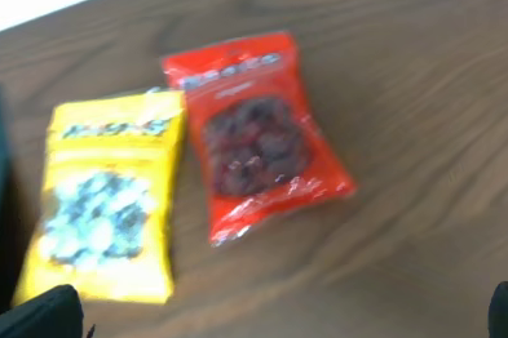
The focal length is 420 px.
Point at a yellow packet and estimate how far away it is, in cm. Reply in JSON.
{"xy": [97, 250], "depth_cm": 30.1}
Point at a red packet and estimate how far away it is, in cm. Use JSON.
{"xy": [273, 168], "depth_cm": 31.4}
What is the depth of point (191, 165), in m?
0.351
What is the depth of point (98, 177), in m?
0.322
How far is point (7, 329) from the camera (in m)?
0.074
